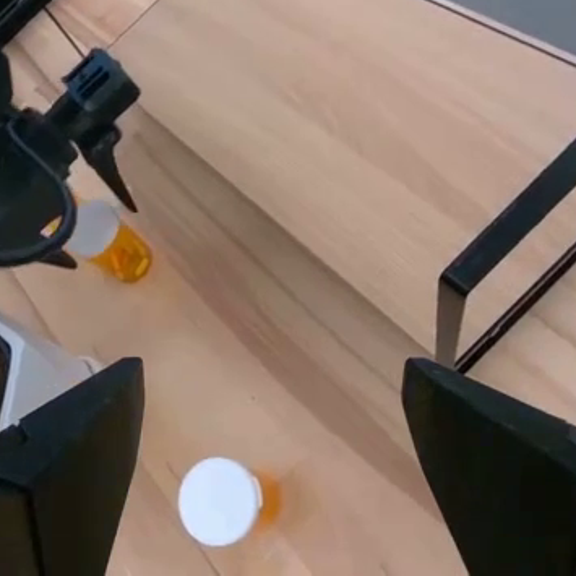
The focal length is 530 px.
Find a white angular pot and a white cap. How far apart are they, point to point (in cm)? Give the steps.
White angular pot: at (47, 370), depth ≈ 29.9 cm
White cap: at (221, 492), depth ≈ 28.5 cm
Offset in the image plane ≈ 11.8 cm
Depth offset = 29.9 − 28.5 = 1.4 cm
Total distance = √(offset in the image plane² + depth offset²) = √(11.8² + 1.4²) = 11.9 cm
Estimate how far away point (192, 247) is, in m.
0.43
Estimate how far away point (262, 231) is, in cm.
41.2
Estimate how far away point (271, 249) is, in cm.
40.4
